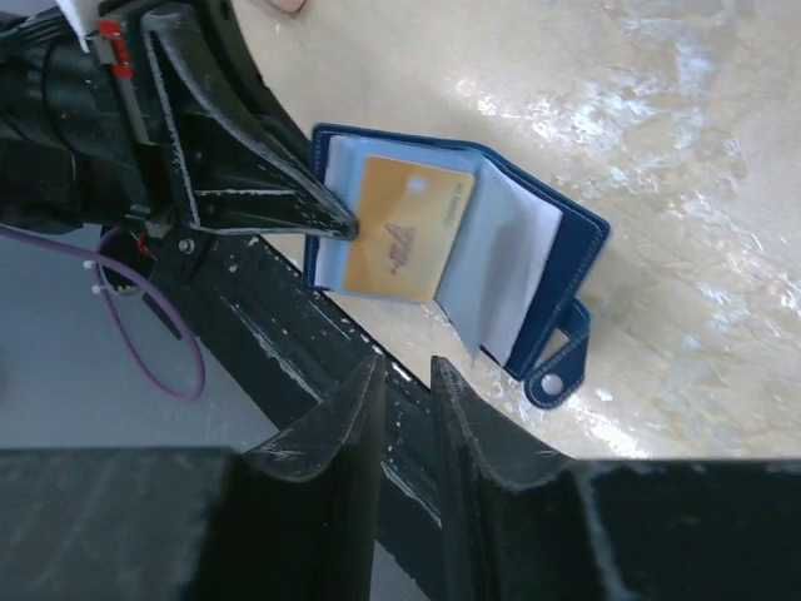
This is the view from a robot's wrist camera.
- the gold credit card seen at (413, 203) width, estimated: 4.9 centimeters.
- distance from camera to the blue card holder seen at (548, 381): 22.2 centimeters.
